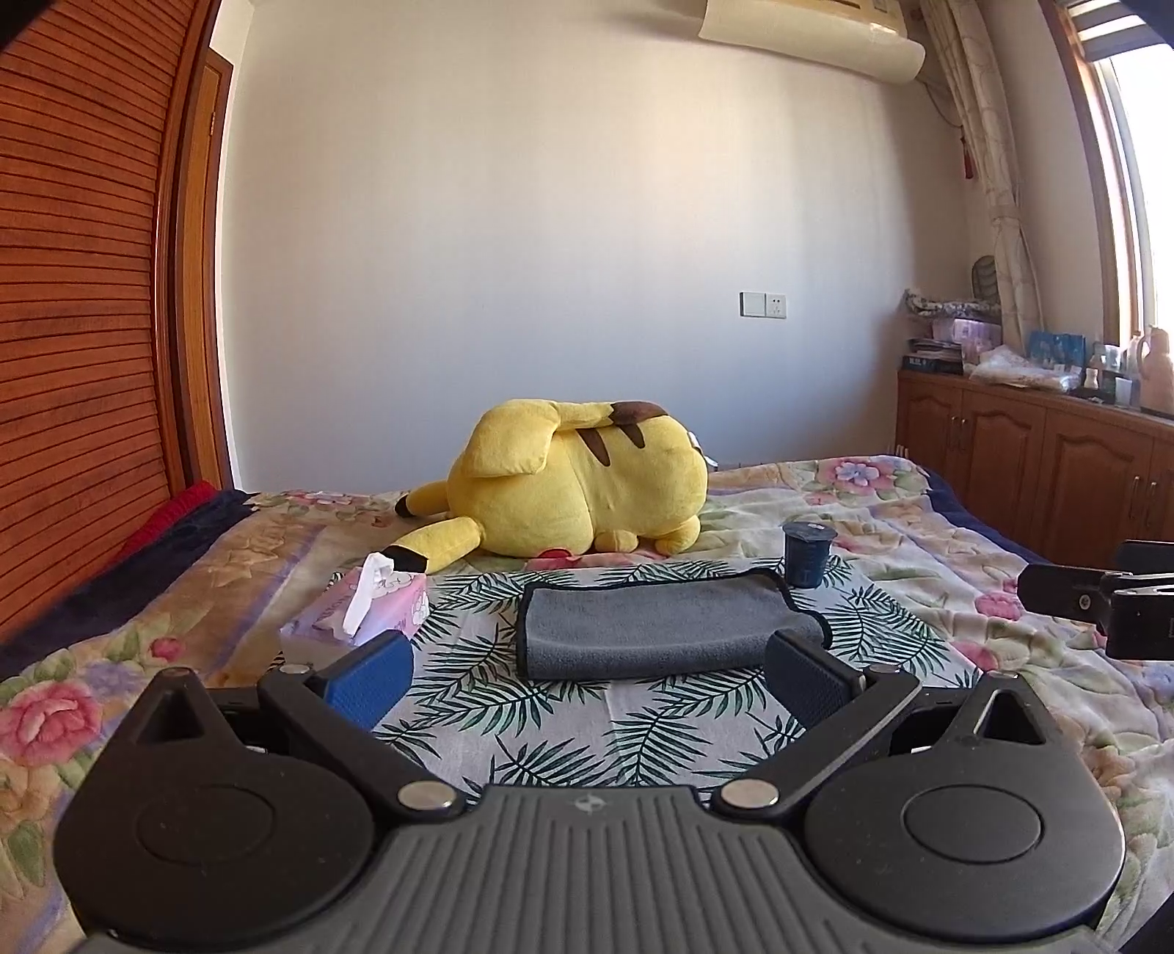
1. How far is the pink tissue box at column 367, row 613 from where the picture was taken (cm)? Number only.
45.9
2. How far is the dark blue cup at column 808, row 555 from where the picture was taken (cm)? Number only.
61.0
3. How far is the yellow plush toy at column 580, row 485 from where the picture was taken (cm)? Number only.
77.6
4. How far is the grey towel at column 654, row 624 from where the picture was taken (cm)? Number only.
53.9
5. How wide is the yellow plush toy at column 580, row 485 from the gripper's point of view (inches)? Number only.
8.8
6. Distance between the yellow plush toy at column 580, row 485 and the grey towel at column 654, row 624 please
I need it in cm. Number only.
29.1
